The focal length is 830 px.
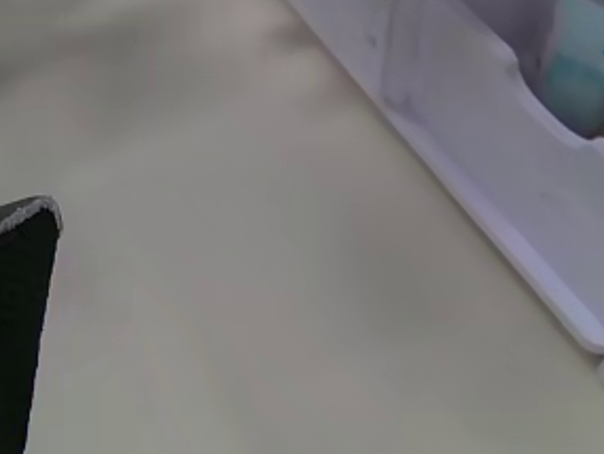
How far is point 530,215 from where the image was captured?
0.808 ft

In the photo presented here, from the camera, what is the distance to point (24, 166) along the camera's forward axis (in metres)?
0.284

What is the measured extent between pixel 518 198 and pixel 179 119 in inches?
4.80

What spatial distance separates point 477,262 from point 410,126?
0.050 metres

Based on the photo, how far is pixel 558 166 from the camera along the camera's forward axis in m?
0.226

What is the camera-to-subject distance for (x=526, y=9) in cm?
27.9

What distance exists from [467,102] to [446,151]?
2.6cm

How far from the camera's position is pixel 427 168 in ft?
0.945

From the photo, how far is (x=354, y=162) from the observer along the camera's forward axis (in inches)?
11.35

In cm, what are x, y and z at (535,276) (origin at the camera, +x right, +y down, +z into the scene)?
(6.9, 1.4, 25.0)

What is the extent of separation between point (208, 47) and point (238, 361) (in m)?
0.129

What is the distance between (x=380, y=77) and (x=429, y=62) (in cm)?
2.3

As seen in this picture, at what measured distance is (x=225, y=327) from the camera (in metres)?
0.253

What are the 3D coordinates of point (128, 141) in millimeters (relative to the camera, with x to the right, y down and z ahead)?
(-61, -31, 291)

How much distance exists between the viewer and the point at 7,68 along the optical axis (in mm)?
309

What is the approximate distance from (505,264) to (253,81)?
0.112 metres

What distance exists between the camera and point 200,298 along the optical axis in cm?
25.8

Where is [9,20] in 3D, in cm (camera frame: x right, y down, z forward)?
(-11.7, -8.3, 32.3)
